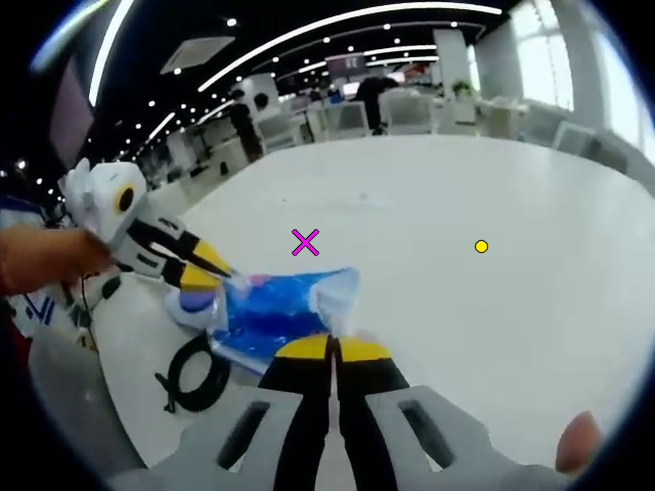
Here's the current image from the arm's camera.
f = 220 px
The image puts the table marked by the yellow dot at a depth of 251 millimeters.
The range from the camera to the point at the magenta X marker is 354 millimeters.
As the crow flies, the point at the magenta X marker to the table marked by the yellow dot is 272 millimeters.
